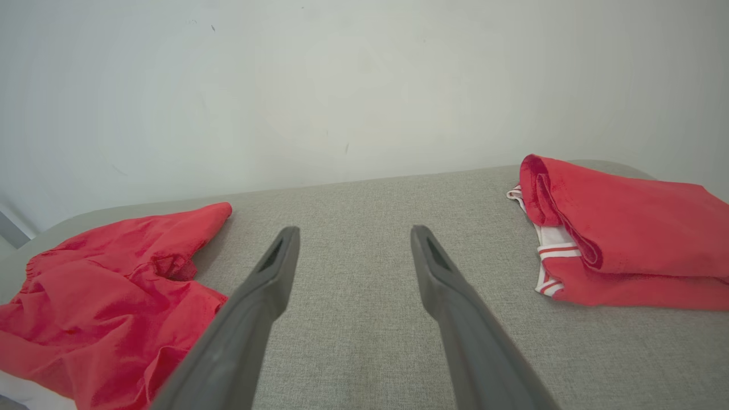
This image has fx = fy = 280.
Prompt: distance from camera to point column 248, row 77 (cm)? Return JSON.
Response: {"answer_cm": 49.7}

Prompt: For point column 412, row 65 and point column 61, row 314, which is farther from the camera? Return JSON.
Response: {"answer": "point column 412, row 65"}

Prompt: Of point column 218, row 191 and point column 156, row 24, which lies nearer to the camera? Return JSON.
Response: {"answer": "point column 156, row 24"}

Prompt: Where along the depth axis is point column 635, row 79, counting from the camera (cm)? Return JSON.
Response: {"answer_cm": 43.4}

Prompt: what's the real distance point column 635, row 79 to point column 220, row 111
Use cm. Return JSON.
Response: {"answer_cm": 73.5}

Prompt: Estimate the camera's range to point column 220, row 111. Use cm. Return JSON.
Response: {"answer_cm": 53.8}

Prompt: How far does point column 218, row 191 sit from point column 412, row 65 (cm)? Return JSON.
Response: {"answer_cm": 49.2}

